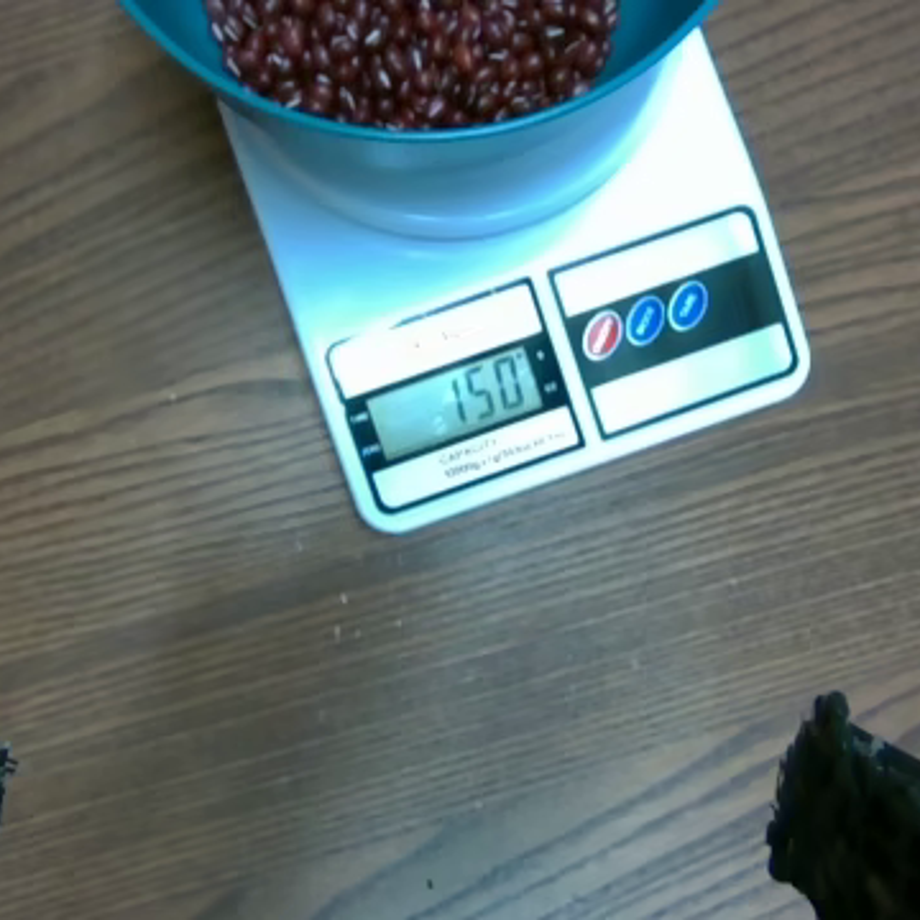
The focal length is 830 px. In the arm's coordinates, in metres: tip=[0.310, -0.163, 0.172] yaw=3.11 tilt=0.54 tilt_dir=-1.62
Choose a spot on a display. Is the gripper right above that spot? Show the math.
Display: pixel (466, 399)
Spot straight below the gripper: (393, 611)
Gap right in the image ≈ 0.022 m
Gap up in the image ≈ 0.068 m
Image right, in the arm's axes = (cos(yaw), sin(yaw)) = (cos(3.11), sin(3.11)) = (-1.000, 0.032)
Image up, in the arm's axes = (-sin(yaw), cos(yaw)) = (-0.032, -1.000)
Move = gap right · image right + gap up · image up = 0.022 · (-1.000, 0.032) + 0.068 · (-0.032, -1.000) = (-0.024, -0.067) m
New position = tip + move = (0.310, -0.163) + (-0.024, -0.067) = (0.286, -0.230) m
Length of the move = √((-0.024)² + (-0.067)²) = 0.071 m
Lined up (within 0.02 m)? 0.071 ≥ 0.02, so no
